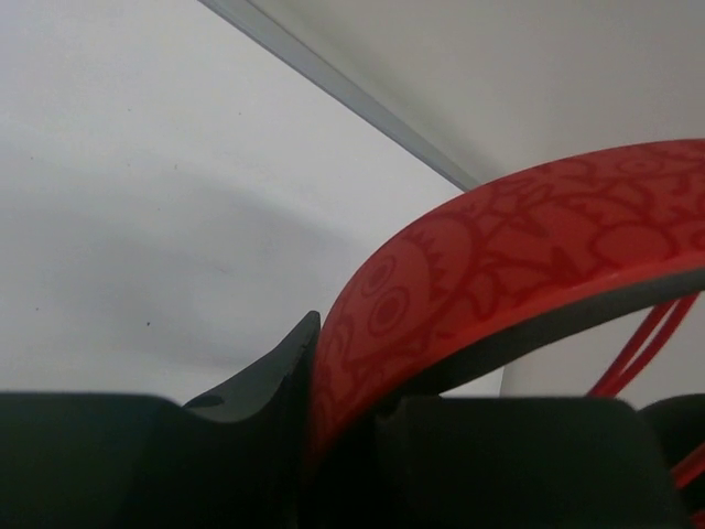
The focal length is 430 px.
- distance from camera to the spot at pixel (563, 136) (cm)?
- Approximately 50.1cm.
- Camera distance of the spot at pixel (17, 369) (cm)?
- Maybe 29.2cm.
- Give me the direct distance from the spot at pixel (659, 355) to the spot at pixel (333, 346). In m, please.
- ~0.796m
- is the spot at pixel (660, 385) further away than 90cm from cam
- No
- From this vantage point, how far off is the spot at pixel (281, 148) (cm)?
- Estimated at 43.3cm.
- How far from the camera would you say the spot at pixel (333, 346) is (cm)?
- Estimated at 8.5cm.
